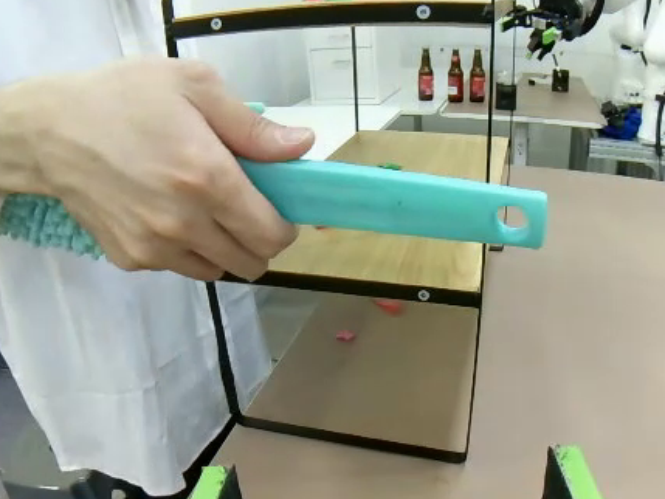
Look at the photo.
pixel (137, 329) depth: 58cm
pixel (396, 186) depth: 24cm
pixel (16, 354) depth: 52cm
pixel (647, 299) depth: 62cm
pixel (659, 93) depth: 175cm
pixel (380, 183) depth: 24cm
